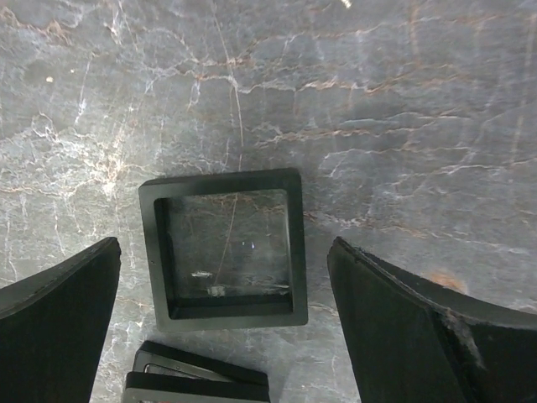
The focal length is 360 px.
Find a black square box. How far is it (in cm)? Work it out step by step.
Pixel: (188, 312)
Edge pixels: (147, 254), (303, 246)
Apparent size = sqrt((303 - 147)**2 + (254 - 246)**2) = 156 px
Real size ~ 6.9 cm
Distance = focal length * real size / apparent size = 360 * 6.9 / 156 = 15.9 cm
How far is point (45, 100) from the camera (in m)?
0.171
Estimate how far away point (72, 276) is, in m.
0.103
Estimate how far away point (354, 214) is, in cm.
16.9
